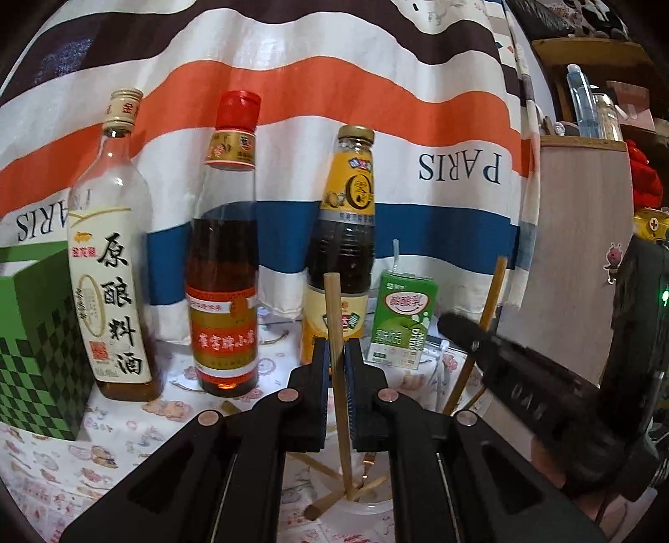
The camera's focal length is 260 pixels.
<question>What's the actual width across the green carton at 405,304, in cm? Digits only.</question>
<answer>6.3</answer>
